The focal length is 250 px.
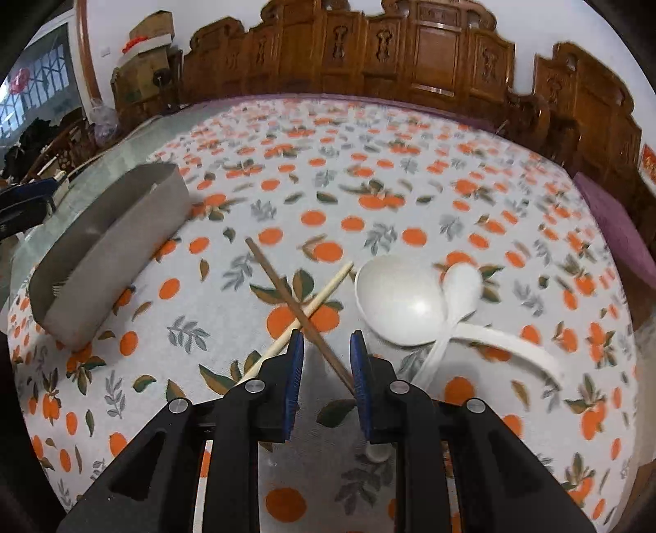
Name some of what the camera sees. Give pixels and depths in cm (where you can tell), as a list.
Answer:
- tray [107, 254]
- pale chopstick [324, 295]: 16.5 cm
- white ladle [398, 304]: 14.4 cm
- white spoon [461, 291]: 14.6 cm
- brown chopstick [283, 287]: 17.1 cm

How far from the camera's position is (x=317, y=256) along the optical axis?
189 mm

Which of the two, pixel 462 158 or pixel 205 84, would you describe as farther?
pixel 205 84

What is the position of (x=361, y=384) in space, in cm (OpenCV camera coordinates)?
(1.3, 3.9, 8.5)

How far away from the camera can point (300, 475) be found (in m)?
0.098

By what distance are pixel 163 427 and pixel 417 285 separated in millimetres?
145

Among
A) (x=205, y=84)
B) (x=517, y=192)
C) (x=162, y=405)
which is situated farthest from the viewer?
(x=205, y=84)

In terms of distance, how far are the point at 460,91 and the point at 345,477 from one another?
123.6 cm

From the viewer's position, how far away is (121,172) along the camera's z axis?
0.384m

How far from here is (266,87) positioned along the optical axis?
1103 millimetres

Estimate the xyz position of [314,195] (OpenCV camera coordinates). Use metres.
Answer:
(-0.012, -0.079, 0.238)

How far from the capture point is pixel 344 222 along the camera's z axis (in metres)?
0.211

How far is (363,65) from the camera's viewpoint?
85.7 centimetres

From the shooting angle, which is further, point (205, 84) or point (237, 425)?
point (205, 84)

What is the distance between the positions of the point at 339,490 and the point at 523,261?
0.227m

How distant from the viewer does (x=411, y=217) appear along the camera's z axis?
0.698 feet

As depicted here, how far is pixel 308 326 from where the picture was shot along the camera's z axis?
15.2cm

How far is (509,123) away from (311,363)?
39.13 inches
